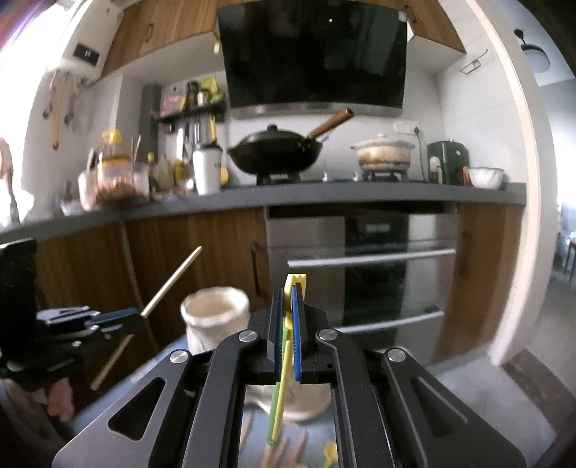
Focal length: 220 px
- Compare the depth of the spot at pixel column 341, row 58 and the spot at pixel column 300, row 363; which is closer to the camera?
- The spot at pixel column 300, row 363
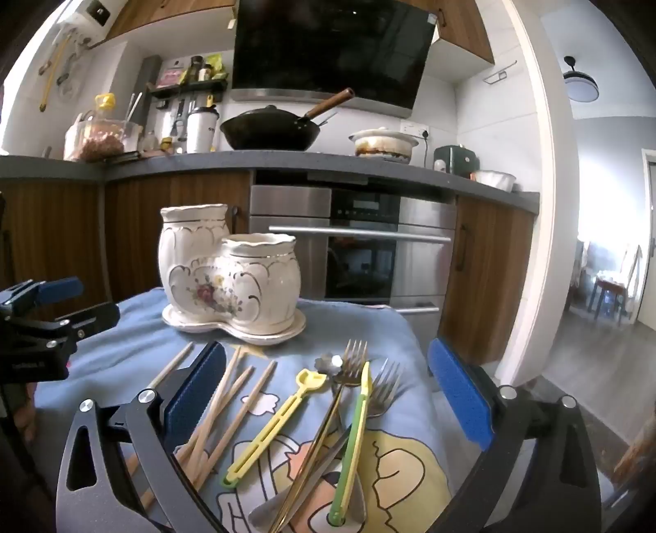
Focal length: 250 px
- Compare the depth of the spot at pixel column 419, row 94 and the spot at pixel column 215, row 328; which is closer to the camera?
- The spot at pixel column 215, row 328
